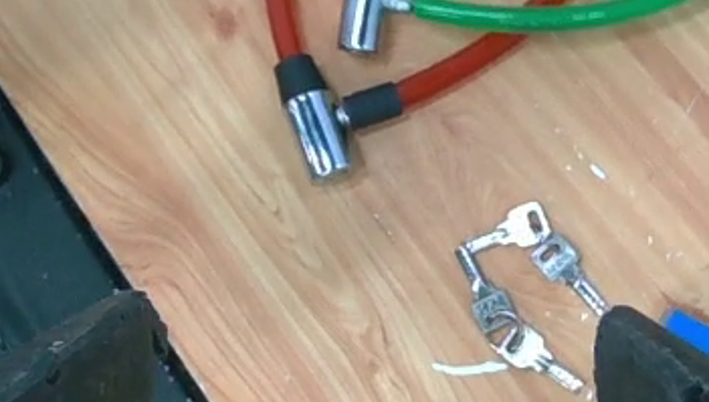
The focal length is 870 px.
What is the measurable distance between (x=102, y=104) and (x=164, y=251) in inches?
3.32

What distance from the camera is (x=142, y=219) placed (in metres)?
0.438

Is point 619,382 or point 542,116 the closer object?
point 619,382

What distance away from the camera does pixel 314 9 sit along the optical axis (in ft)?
1.412

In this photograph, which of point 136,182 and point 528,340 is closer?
point 528,340

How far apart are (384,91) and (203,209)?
0.108 metres

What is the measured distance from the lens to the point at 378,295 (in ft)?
1.330

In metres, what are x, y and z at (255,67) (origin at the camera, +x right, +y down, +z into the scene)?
(-0.048, -0.066, 0.434)

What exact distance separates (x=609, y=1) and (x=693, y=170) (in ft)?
0.277

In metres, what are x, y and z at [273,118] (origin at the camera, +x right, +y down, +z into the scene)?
(-0.039, -0.040, 0.428)

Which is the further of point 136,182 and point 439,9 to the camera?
point 136,182

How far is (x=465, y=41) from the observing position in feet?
1.345

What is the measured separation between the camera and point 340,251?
0.412 meters

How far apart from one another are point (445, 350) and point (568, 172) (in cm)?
9.9

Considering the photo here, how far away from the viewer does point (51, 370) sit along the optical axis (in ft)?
0.358

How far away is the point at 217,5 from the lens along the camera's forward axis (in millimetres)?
443

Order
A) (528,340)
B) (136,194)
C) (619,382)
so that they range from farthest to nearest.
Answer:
(136,194)
(528,340)
(619,382)

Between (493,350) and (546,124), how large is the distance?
0.107 m

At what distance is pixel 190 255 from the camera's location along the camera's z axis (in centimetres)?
42.9

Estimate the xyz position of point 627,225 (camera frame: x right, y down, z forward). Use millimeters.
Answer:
(123, 11, 383)

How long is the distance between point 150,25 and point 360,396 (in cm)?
21.5

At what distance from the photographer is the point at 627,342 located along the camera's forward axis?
0.120 metres

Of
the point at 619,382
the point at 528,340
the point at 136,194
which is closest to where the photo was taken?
the point at 619,382
